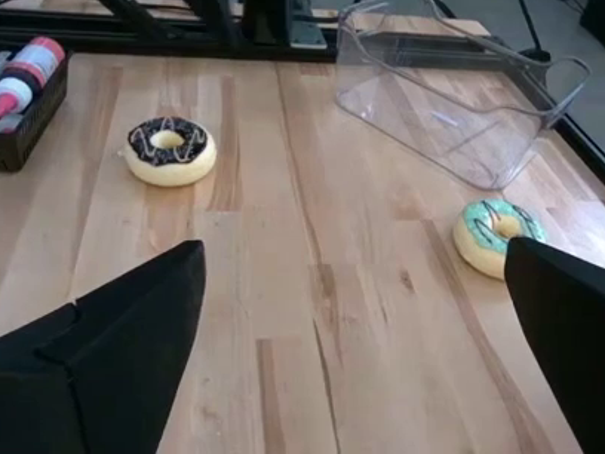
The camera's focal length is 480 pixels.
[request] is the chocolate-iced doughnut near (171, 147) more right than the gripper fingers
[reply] no
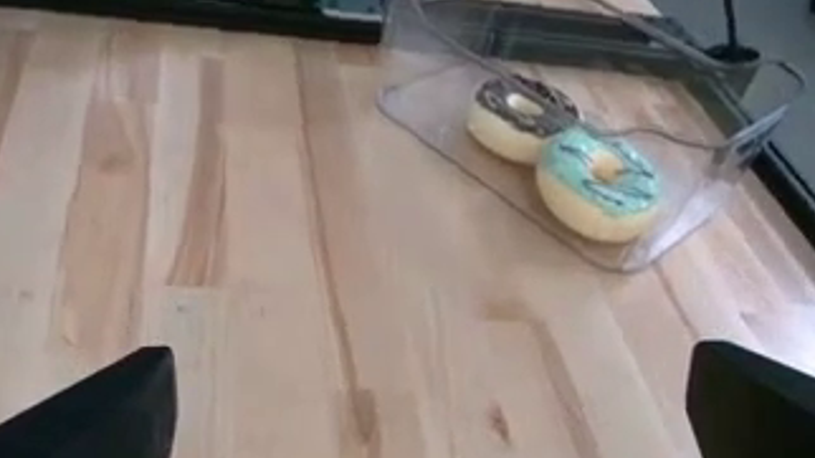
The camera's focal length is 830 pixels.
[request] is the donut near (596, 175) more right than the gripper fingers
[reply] yes
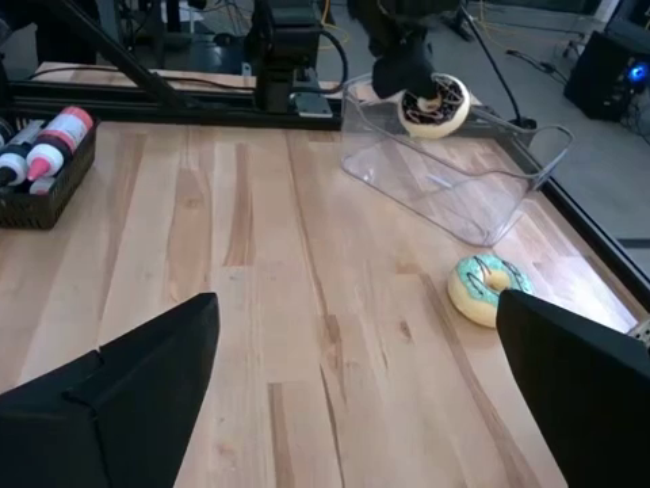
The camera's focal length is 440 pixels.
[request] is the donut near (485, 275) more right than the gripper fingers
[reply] yes
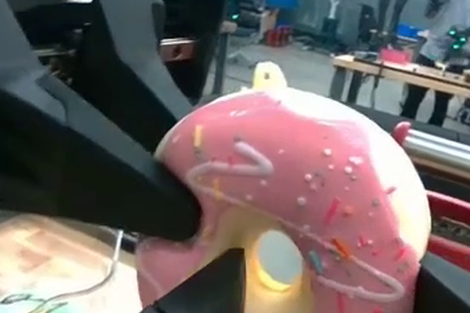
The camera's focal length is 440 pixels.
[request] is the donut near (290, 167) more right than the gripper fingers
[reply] no
